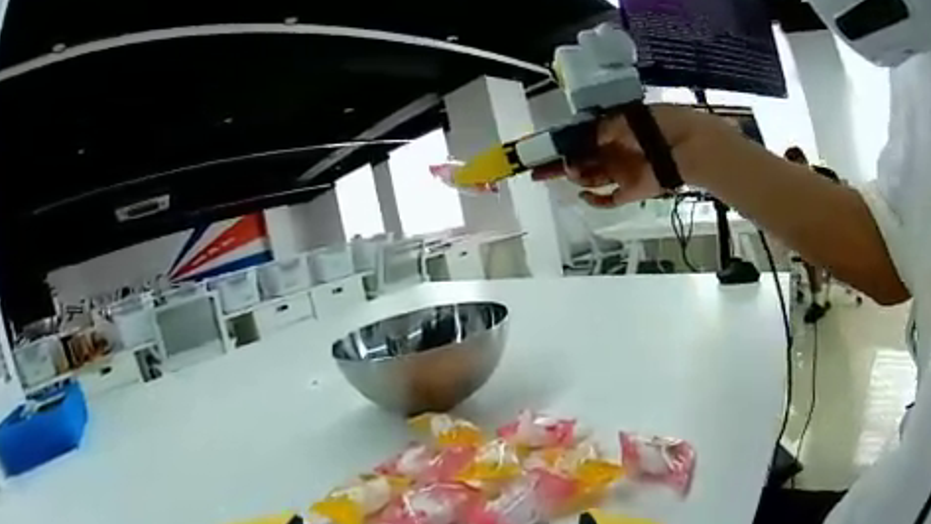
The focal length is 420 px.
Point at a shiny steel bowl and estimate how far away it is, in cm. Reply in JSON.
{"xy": [420, 361], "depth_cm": 36.6}
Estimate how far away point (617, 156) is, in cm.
31.3
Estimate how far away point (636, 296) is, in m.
0.721
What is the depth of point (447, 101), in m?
4.455
